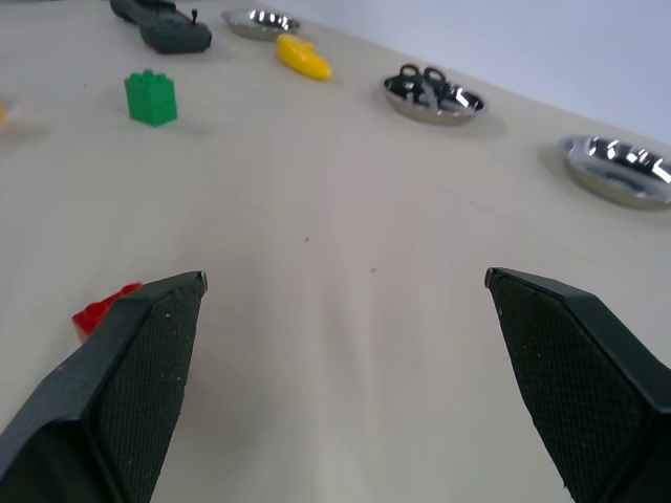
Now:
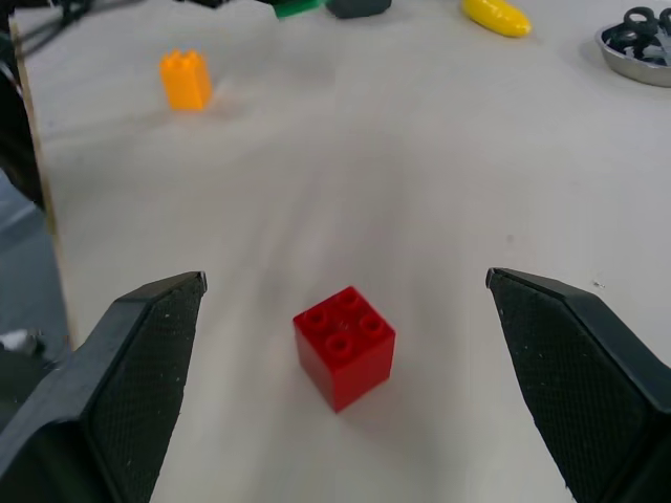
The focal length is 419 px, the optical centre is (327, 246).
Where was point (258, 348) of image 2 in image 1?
[45, 358]
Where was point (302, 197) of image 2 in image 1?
[106, 213]
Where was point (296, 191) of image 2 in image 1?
[100, 208]
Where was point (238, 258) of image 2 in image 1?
[27, 274]
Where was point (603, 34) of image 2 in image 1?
[385, 81]
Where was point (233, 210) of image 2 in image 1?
[24, 228]
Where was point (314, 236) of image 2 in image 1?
[116, 248]
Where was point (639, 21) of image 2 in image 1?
[410, 75]
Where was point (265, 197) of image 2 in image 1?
[65, 215]
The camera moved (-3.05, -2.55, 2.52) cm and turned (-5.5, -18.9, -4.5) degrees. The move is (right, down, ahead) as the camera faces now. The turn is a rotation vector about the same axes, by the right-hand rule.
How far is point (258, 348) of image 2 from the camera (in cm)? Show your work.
Match in image 1: (45, 358)
Lens distortion: small
Without the rotation = (45, 358) rotated by (5.5, 18.9, 4.5) degrees = (212, 289)
Shift in y = 289 - 348 = -59 px
Pixels from centre = 289 - 246 = 43 px
Depth = (focal length * move down - pixels from centre * move ahead) / shift = (419 * (-2.55) - 43 * 2.52) / (-59) = (-1068.45 - 108.36) / (-59) = -1176.81 / (-59) = 19.9 cm
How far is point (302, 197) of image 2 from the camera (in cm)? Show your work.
Match in image 1: (106, 213)
Lens distortion: small
Without the rotation = (106, 213) rotated by (5.5, 18.9, 4.5) degrees = (264, 167)
Shift in x = 264 - 302 = -38 px
Pixels from centre = 264 - 327 = -63 px
Depth = (focal length * move right - pixels from centre * move ahead) / shift = (419 * (-3.05) - (-63) * 2.52) / (-38) = (-1277.95 - (-158.76)) / (-38) = -1119.19 / (-38) = 29.5 cm
